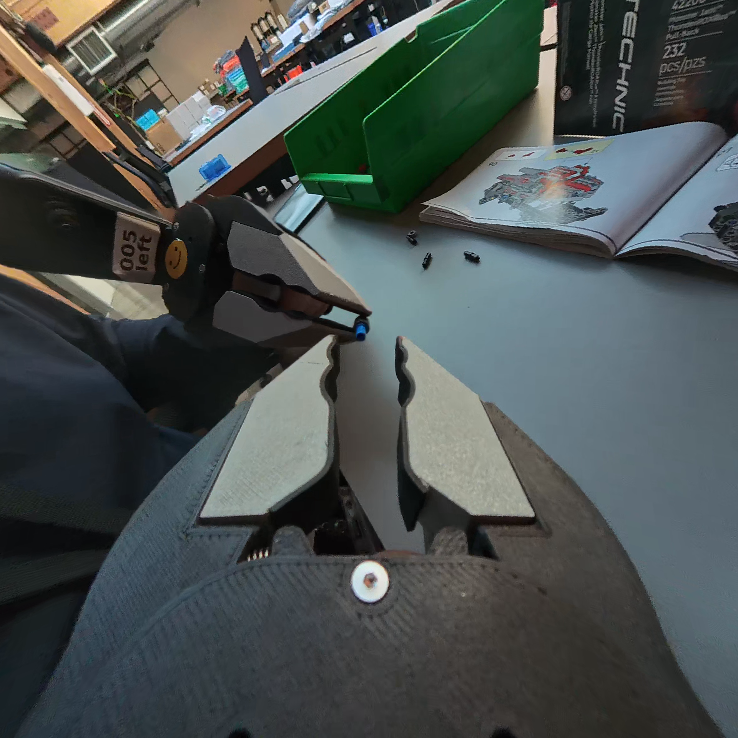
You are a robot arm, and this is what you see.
From the camera's viewpoint, the closer of the open instruction booklet at (579, 200) and the small blue pin at (361, 330) is the small blue pin.
The camera is separated from the grey tabletop at (559, 359) by 0.185 meters.
Measured from the camera, the spot at (392, 645) is 0.043 meters away.
Looking through the camera, the spot at (703, 17) is about 0.195 meters away.
The spot at (247, 708) appears at a camera distance of 0.038 meters.
By my estimate, the spot at (482, 260) is 0.265 meters from the camera.
Measured from the camera, the spot at (161, 309) is 2.886 meters away.
